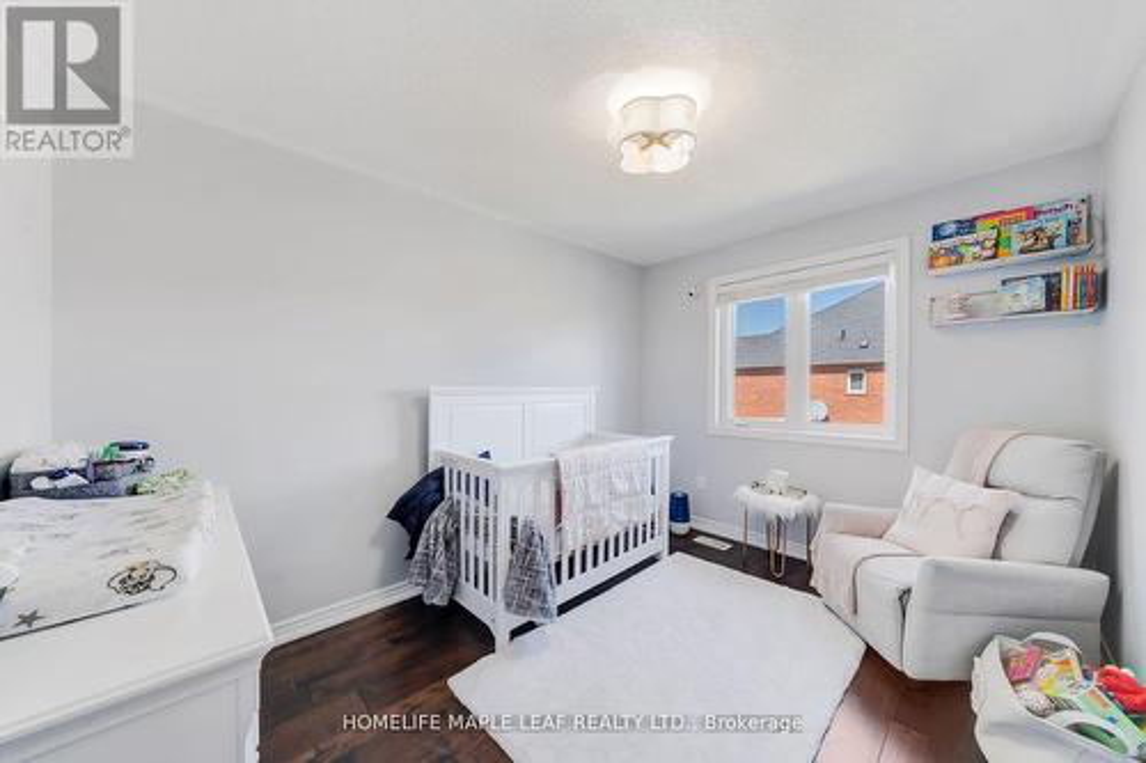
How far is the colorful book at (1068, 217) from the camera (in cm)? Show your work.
Opposite edges: (1037, 217), (1092, 217)
Real span ≈ 25.8 cm
Span in the image = 1092 - 1037 = 55 px
Focal length ≈ 430 px
Distance from the camera = focal length * real span / span in the image = 430 * 25.8 / 55 = 201.7 cm
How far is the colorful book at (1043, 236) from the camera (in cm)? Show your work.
Opposite edges: (1011, 239), (1067, 231)
Real span ≈ 27.6 cm
Span in the image = sqrt((1067 - 1011)^2 + (239 - 231)^2) = 57 px
Distance from the camera = focal length * real span / span in the image = 430 * 27.6 / 57 = 208.2 cm
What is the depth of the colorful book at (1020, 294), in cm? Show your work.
Opposite edges: (999, 291), (1047, 291)
Real span ≈ 23.9 cm
Span in the image = 1047 - 999 = 48 px
Distance from the camera = focal length * real span / span in the image = 430 * 23.9 / 48 = 214.1 cm
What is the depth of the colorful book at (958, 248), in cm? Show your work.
Opposite edges: (927, 257), (997, 244)
Real span ≈ 38.7 cm
Span in the image = sqrt((997 - 927)^2 + (257 - 244)^2) = 71 px
Distance from the camera = focal length * real span / span in the image = 430 * 38.7 / 71 = 234.4 cm
